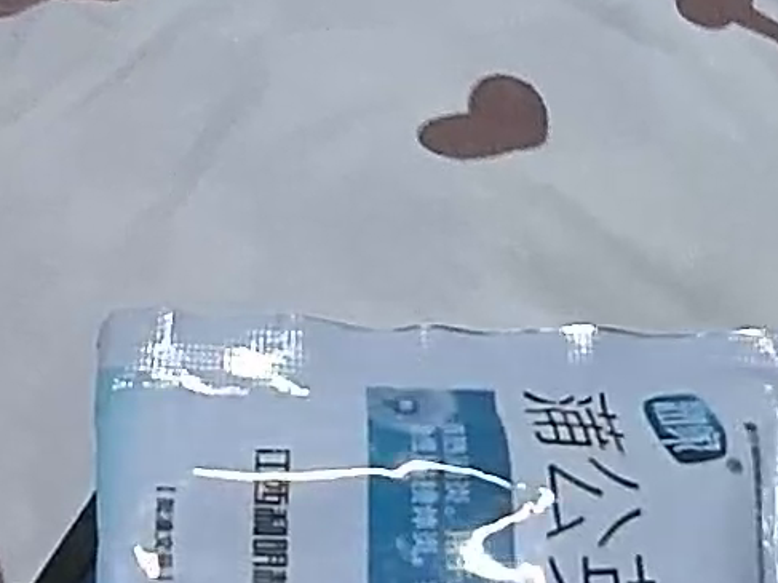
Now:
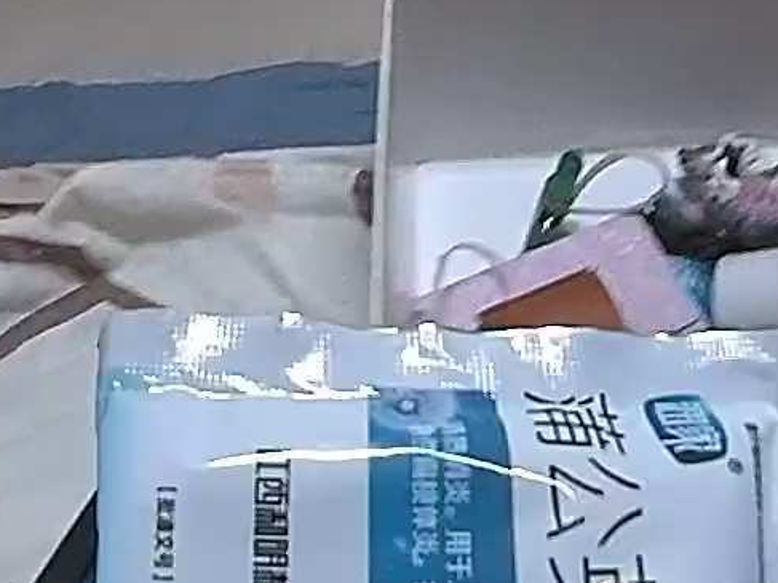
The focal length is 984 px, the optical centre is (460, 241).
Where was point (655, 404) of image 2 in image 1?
moved
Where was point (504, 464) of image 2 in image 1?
moved
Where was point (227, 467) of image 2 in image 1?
moved
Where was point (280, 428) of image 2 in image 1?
moved
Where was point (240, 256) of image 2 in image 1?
out of view
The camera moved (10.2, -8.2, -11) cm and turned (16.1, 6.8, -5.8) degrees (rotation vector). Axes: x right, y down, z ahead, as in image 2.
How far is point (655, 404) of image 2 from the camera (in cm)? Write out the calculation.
In image 1: it moved, so can't triangulate
Depth ≈ 11.0 cm
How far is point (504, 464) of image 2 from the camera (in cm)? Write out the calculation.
In image 1: it moved, so can't triangulate
Depth ≈ 10.3 cm
